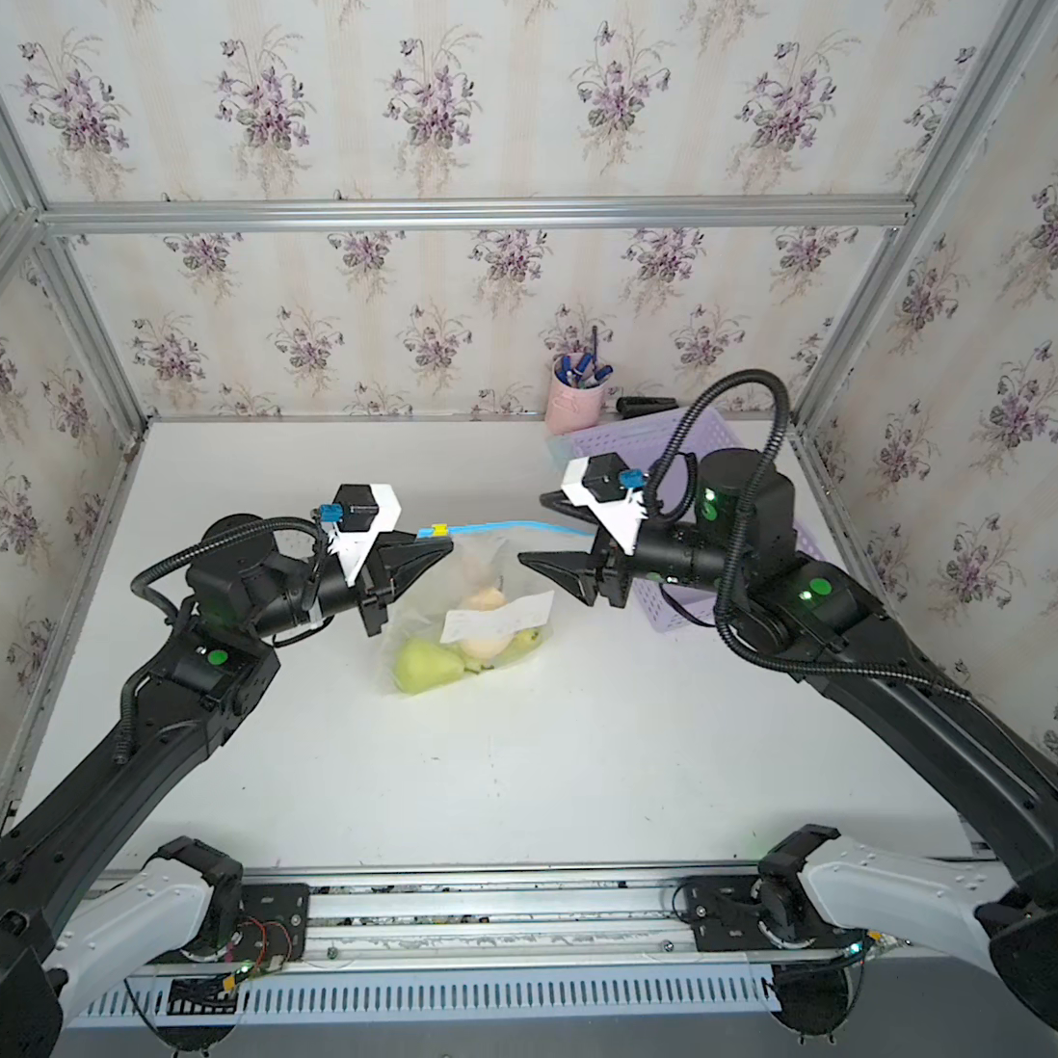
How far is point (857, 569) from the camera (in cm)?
107.2
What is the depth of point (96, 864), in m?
0.455
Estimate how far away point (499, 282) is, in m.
1.084
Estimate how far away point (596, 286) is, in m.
1.094
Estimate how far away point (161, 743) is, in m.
0.499
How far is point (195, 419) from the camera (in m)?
1.252
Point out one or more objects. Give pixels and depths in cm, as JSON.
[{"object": "black object behind basket", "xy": [627, 407], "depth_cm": 124.9}, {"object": "pink metal pen cup", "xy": [568, 408], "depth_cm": 115.0}]
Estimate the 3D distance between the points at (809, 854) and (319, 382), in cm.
94.8
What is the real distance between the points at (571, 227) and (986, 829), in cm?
85.0
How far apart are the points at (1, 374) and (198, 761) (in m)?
0.652
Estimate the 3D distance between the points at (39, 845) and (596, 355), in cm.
99.1
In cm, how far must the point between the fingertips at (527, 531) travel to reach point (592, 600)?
9.4
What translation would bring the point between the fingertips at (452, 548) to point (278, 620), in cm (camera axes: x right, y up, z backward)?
-14.9, -5.6, 5.6
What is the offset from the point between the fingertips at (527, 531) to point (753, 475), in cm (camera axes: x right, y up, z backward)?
15.7, 5.2, 13.9
